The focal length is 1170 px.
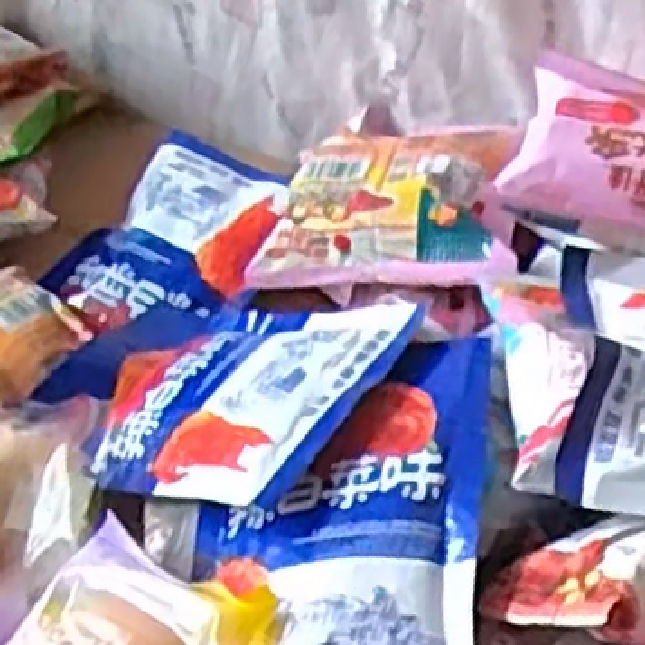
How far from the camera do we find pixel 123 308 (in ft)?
1.955

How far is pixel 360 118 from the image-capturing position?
25.88 inches

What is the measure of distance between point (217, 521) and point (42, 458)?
0.086m

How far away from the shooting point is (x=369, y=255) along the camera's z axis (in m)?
0.515

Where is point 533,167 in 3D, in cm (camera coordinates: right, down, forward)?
(8.3, -6.0, 46.8)

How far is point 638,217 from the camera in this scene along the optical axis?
18.33 inches

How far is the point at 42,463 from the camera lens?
0.481 meters

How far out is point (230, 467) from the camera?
0.442m

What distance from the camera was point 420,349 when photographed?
470 millimetres

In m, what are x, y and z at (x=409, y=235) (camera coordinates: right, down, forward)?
(0.037, -0.036, 0.508)

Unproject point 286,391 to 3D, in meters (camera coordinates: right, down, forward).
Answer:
(-0.014, 0.028, 0.463)

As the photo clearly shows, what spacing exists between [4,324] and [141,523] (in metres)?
0.122

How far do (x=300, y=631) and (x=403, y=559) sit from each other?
0.142ft

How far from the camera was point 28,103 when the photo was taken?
0.676 meters

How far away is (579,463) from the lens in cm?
38.7

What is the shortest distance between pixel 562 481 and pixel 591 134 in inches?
6.13
